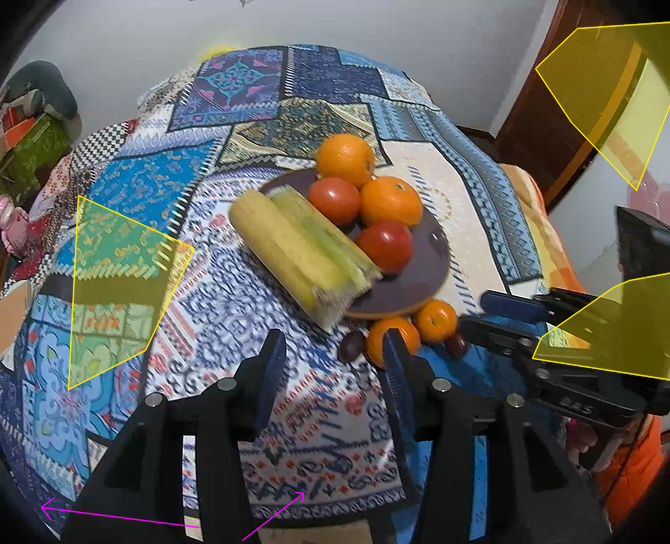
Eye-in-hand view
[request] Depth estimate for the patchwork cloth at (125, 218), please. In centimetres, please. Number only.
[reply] 20.9
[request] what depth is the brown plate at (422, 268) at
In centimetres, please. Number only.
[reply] 22.3
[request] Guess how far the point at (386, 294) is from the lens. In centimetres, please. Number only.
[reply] 19.9
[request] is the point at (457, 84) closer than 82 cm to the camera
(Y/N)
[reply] N.
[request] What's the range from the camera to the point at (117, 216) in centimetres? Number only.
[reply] 20.8
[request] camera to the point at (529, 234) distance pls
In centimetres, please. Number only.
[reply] 27.6
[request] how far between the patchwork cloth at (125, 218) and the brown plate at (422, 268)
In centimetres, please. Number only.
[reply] 31.5
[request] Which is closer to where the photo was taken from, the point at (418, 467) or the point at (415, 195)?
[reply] point at (418, 467)
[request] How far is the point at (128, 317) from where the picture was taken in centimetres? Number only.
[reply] 15.4
